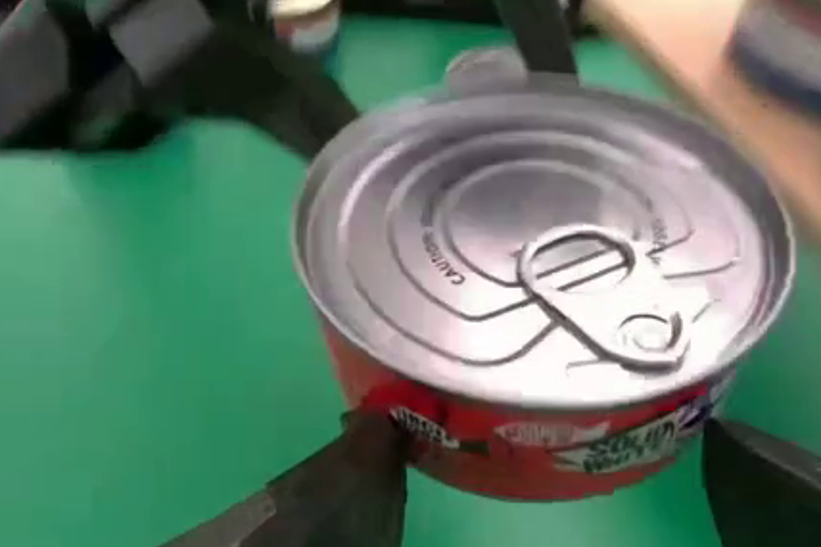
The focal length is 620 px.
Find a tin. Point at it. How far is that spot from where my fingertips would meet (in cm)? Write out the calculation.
Where the fingertips would meet: at (558, 435), depth ≈ 10.9 cm
Tin: at (543, 238), depth ≈ 10.5 cm
Ahead = object depth - fingertip depth = 10.5 - 10.9 = -0.4 cm
Right of the fingertips ≈ -0.3 cm
Down from the fingertips ≈ -3.4 cm
Straight-line distance = sqrt(ahead^2 + right^2 + down^2) = sqrt((-0.4)^2 + (-0.3)^2 + (-3.4)^2) = 3.4 cm
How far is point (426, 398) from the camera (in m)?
0.09
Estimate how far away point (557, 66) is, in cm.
14.0
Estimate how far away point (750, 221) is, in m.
0.11
